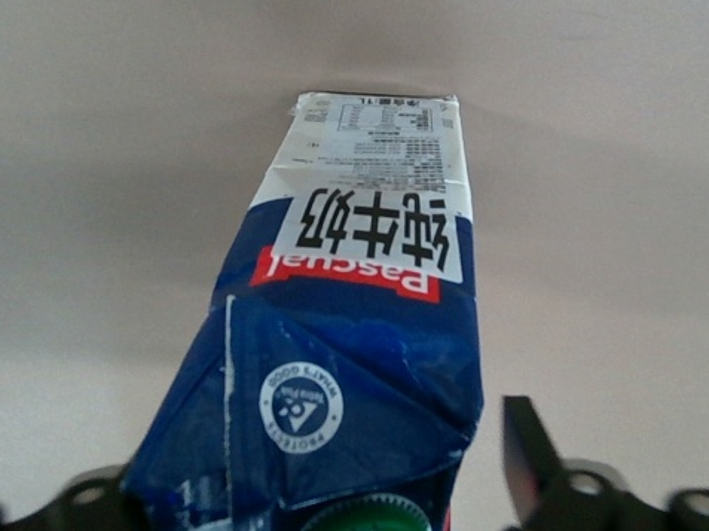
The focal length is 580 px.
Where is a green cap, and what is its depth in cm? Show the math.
Location: (378, 524)
Opposite edges: (305, 525), (428, 525)
Apparent size = 428 − 305 = 123 px
Physical size ≈ 2.3 cm
Distance from the camera = focal length × physical size ÷ apparent size = 580 × 2.3 ÷ 123 = 10.8 cm
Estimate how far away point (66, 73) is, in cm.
26.7
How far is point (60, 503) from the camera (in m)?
0.106
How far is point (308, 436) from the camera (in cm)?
10.8
